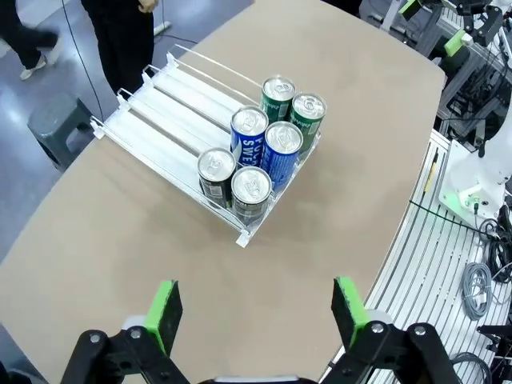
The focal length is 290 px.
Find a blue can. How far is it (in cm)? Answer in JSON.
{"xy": [283, 136], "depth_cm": 38.1}
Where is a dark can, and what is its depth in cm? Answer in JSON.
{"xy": [216, 162], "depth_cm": 38.0}
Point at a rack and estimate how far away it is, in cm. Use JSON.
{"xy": [177, 118], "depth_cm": 54.2}
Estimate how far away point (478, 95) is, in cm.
159.5
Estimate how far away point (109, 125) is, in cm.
52.4
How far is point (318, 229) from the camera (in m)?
0.49
